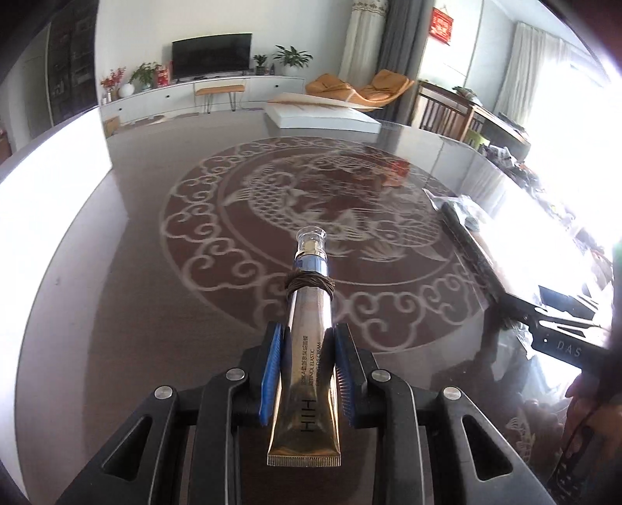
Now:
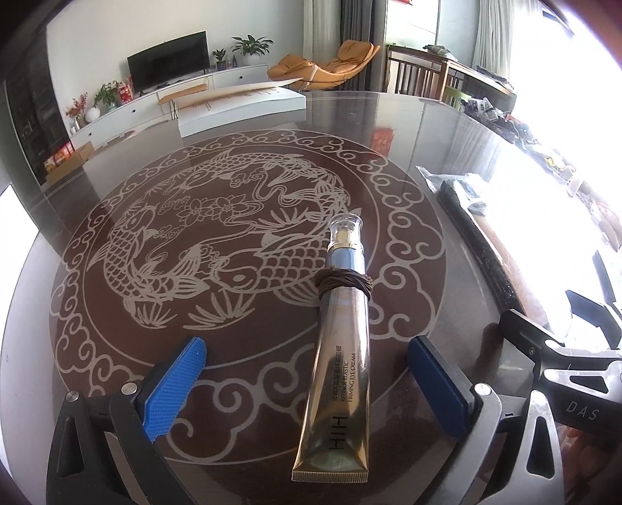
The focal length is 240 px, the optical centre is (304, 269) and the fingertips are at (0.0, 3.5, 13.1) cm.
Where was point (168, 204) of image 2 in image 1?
[306, 176]
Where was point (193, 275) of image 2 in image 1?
[355, 228]
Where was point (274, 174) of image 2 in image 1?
[383, 178]
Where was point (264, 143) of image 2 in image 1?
[363, 154]
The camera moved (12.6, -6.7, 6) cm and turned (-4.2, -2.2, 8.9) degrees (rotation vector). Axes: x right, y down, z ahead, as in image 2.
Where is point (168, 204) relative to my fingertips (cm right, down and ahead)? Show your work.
Same point in image 1: (306, 176)
Lens distortion: too large to triangulate
Estimated depth ≈ 20.1 cm
Right of the camera ≈ -13.2 cm
Down from the camera ≈ -6.4 cm
From the fingertips = (right, down, depth) - fingertips = (-13.2, -6.4, 20.1) - (0.0, 3.5, 13.1) = (-13.2, -9.9, 7.0) cm
Between the fingers? no
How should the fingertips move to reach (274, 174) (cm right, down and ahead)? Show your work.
Same point in image 1: (383, 178)
Lens distortion: too large to triangulate
Estimated depth ≈ 22.3 cm
Right of the camera ≈ -3.0 cm
Down from the camera ≈ -9.5 cm
From the fingertips = (right, down, depth) - fingertips = (-3.0, -9.5, 22.3) - (0.0, 3.5, 13.1) = (-3.0, -13.0, 9.2) cm
Between the fingers? no
